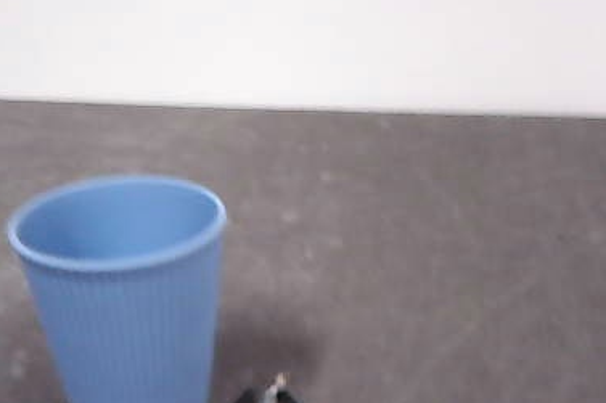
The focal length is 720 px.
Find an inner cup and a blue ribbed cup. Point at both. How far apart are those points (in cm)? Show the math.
Inner cup: pixel (118, 222), depth ≈ 32.1 cm
Blue ribbed cup: pixel (129, 381), depth ≈ 28.2 cm
Offset across the image ≈ 6.6 cm
Depth offset = 32.1 - 28.2 = 3.9 cm
Total distance = sqrt(offset across the image^2 + depth offset^2) = sqrt(6.6^2 + 3.9^2) = 7.7 cm
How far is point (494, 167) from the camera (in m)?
0.597
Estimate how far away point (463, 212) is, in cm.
52.3
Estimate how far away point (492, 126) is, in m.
0.687
